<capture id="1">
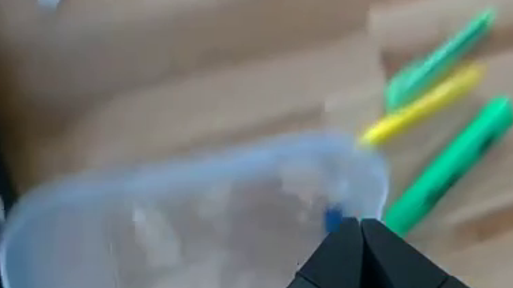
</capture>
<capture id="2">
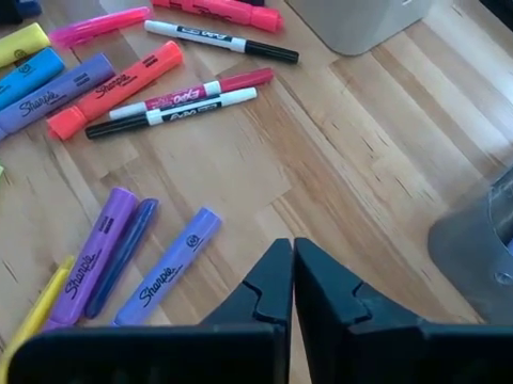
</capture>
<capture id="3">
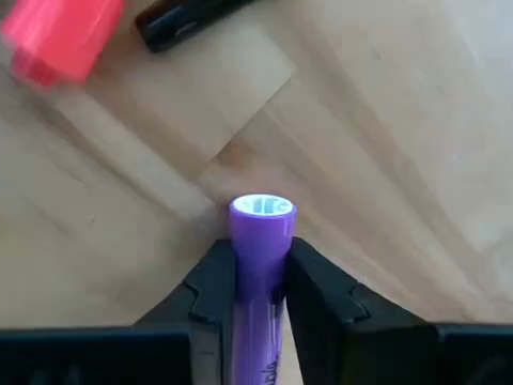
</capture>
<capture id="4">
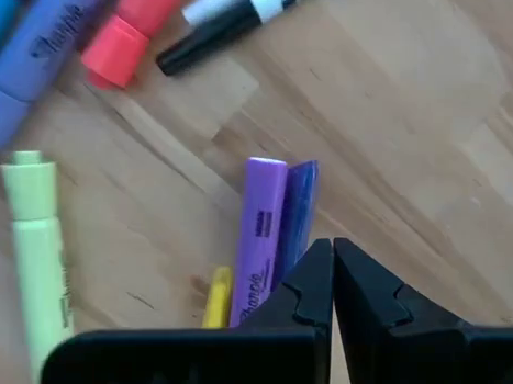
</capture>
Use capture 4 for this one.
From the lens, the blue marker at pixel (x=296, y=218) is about 16.0 cm away.
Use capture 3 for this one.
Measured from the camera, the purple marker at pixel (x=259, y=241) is 8.9 cm away.
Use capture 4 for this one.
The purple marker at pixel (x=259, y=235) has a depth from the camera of 15.5 cm.
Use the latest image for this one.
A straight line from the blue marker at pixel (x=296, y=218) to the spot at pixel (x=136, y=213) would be 7.5 cm long.
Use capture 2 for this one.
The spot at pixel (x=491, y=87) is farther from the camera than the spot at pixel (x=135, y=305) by 8.9 cm.
